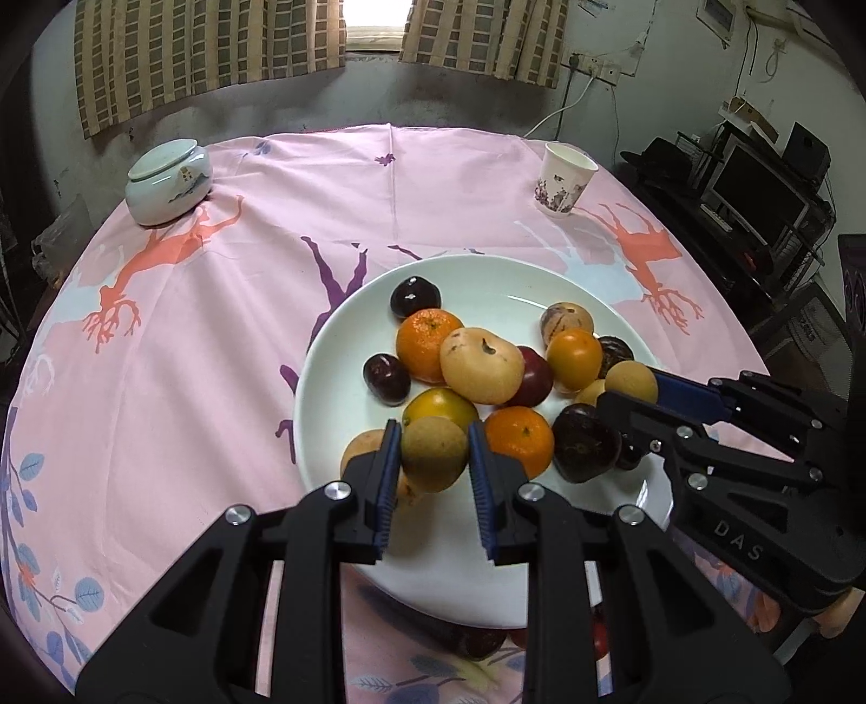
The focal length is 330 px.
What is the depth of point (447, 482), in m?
0.12
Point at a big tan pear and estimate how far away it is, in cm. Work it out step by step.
Position in the image: (481, 364)
Opposite edges: (441, 344), (519, 388)
Size in pixels = sqrt((519 - 441)**2 + (388 - 344)**2) = 90 px
Actual size ~ 4.7 cm
Depth = focal length * actual size / size in pixels = 330 * 4.7 / 90 = 17.2 cm
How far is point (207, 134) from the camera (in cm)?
71.2
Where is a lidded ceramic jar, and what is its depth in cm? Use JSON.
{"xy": [167, 182], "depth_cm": 27.1}
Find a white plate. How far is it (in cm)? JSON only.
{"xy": [487, 282], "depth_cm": 26.0}
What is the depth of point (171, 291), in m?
0.24
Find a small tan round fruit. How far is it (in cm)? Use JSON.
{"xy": [435, 454], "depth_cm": 11.1}
